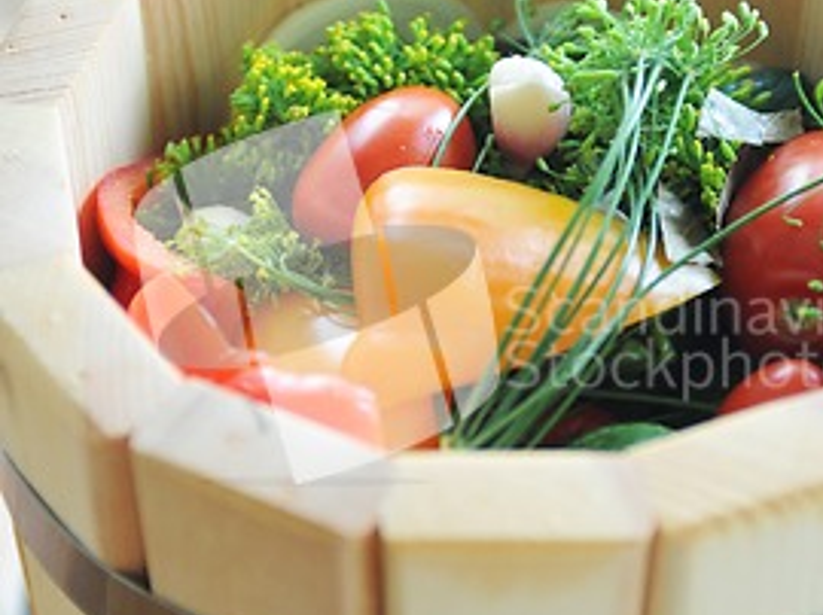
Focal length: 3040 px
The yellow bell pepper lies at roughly 75.7 cm from the camera.
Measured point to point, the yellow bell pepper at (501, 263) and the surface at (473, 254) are 0.7 cm apart.
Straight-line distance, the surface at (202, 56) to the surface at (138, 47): 3.0 cm.
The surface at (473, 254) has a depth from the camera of 75.7 cm.
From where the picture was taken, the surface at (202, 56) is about 83.3 cm away.
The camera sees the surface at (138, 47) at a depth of 80.6 cm.
